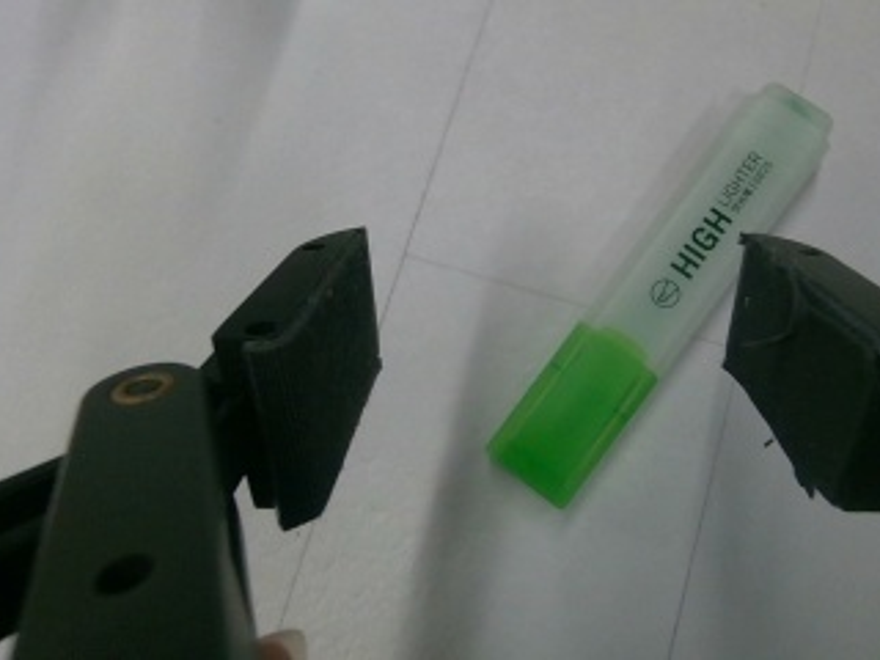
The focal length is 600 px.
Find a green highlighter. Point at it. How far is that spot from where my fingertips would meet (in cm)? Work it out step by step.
Where the fingertips would meet: pixel (540, 304), depth: about 10.8 cm
Green highlighter: pixel (653, 323), depth: about 14.2 cm
Ahead = object depth - fingertip depth = 14.2 - 10.8 = 3.4 cm
Right of the fingertips: about 2.8 cm
Down from the fingertips: about 0.3 cm
Straight-line distance = sqrt(ahead^2 + right^2 + down^2) = sqrt(3.4^2 + 2.8^2 + 0.3^2) = 4.4 cm
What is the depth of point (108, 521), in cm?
5.6
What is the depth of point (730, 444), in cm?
15.0
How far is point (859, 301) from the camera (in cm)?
8.4
